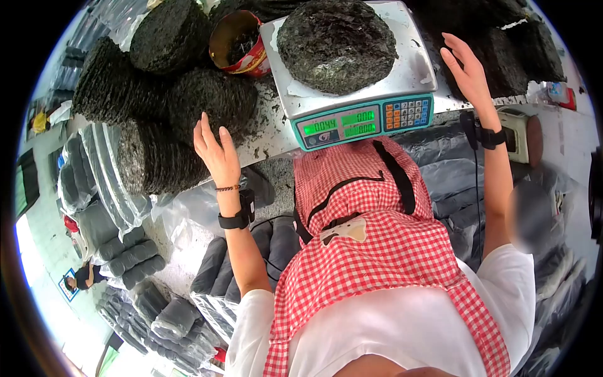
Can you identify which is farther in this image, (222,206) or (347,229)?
(222,206)

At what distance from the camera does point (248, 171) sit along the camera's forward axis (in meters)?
1.048

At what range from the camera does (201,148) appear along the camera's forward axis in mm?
315

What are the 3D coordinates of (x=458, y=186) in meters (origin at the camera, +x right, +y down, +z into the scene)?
(1.056, -0.056, 1.074)

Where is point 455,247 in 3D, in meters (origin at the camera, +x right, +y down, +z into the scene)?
(0.675, 0.244, 0.684)

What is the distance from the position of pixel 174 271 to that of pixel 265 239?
75.66 inches

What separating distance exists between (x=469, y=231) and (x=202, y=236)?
2121 millimetres

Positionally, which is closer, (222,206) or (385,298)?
(385,298)

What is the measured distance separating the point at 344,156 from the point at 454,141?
1.011m

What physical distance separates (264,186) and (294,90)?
97.8 cm

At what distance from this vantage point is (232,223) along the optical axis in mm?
331

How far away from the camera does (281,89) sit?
0.332m

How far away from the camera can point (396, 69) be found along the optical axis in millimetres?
290

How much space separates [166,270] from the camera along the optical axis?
2108mm

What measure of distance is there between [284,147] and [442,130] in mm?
1019

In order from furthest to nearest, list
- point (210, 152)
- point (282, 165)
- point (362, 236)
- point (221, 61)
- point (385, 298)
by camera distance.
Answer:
point (282, 165)
point (221, 61)
point (210, 152)
point (362, 236)
point (385, 298)

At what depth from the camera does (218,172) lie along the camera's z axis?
317mm

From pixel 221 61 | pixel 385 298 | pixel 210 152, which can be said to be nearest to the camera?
pixel 385 298

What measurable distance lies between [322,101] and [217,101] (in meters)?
0.237

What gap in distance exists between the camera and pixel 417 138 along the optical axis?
3.412ft

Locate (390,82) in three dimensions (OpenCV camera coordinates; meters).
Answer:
(0.154, -0.217, 0.303)

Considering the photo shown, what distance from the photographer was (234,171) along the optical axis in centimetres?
32.1
